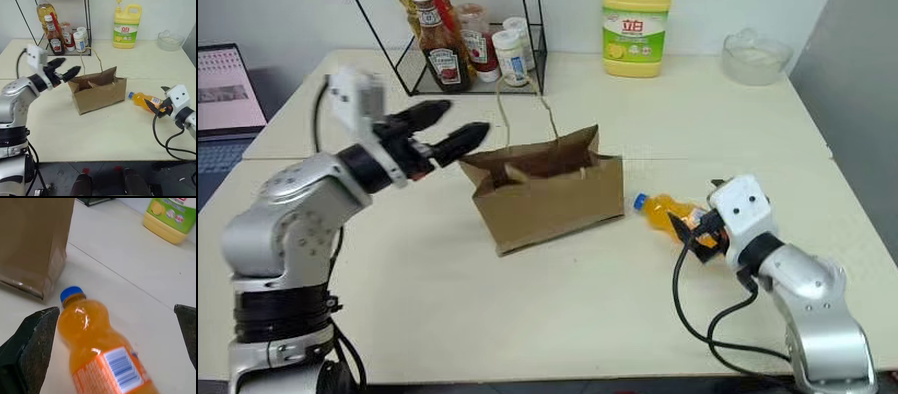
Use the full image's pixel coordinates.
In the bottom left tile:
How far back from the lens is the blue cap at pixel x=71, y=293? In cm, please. 19.7 centimetres
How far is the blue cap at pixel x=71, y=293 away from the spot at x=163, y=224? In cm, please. 41.8 centimetres
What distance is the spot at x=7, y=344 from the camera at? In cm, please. 6.3 centimetres
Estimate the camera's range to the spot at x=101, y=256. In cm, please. 32.9 centimetres
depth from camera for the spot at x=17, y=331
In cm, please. 6.9 centimetres
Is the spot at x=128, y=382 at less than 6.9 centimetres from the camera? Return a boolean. false
